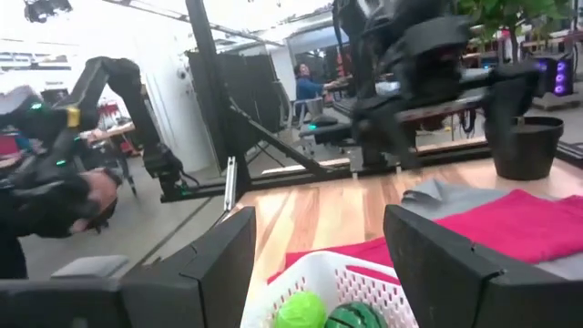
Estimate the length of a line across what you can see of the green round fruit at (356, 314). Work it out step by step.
Real span ~ 4.6 cm
Opposite edges: (331, 314), (381, 314)
Span in pixels = 381 - 331 = 50 px
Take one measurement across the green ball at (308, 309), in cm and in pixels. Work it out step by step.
Real span ~ 4.4 cm
Opposite edges: (279, 309), (325, 309)
Span in pixels = 325 - 279 = 46 px
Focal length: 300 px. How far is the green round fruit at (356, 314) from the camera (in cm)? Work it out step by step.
Distance from the camera = focal length * real span / span in pixels = 300 * 4.6 / 50 = 27.6 cm
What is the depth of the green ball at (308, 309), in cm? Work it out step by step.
Distance from the camera = focal length * real span / span in pixels = 300 * 4.4 / 46 = 28.7 cm
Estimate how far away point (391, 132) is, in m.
0.316
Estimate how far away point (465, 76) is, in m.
0.307
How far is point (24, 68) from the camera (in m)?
3.586
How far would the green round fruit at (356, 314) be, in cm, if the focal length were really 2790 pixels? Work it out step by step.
Distance from the camera = focal length * real span / span in pixels = 2790 * 4.6 / 50 = 256.7 cm
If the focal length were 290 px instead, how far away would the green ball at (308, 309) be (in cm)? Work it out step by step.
Distance from the camera = focal length * real span / span in pixels = 290 * 4.4 / 46 = 27.7 cm
